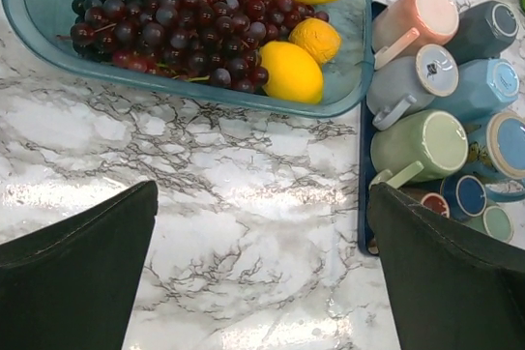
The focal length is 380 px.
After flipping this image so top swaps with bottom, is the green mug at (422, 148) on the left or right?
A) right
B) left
A
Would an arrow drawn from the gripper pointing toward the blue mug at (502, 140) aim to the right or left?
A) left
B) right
B
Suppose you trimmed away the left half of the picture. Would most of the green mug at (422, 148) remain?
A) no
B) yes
B
